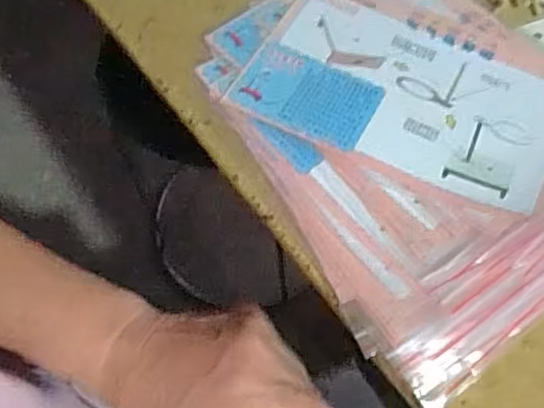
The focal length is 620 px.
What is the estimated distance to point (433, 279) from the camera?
13.11 inches

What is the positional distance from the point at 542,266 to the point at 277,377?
6.04 inches

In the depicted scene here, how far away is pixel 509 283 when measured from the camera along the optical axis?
1.064ft

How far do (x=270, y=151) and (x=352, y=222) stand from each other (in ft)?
0.228

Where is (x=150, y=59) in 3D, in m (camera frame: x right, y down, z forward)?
(-0.081, -0.098, 0.427)

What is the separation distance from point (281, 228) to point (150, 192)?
3.539 ft

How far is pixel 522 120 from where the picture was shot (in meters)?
0.389

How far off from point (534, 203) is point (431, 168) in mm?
64

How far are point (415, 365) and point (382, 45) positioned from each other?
0.730 feet

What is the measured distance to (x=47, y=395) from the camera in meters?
0.356

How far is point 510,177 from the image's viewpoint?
364 mm

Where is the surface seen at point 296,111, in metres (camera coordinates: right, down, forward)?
(0.016, -0.060, 0.402)

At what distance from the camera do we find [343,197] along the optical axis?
37.1 cm

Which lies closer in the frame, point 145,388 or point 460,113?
point 145,388

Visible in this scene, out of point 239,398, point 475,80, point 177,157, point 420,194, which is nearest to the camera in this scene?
point 239,398

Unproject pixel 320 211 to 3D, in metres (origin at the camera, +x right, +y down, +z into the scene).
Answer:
(0.029, 0.005, 0.367)

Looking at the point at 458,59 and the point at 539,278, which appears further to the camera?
the point at 458,59

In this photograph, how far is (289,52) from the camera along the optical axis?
42.3cm

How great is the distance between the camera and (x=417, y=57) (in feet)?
1.374

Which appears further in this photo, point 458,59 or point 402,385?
point 458,59

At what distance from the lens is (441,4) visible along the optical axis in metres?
0.442

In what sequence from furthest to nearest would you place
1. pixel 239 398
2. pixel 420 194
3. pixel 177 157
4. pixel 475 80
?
pixel 177 157 > pixel 475 80 > pixel 420 194 > pixel 239 398

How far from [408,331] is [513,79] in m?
0.199
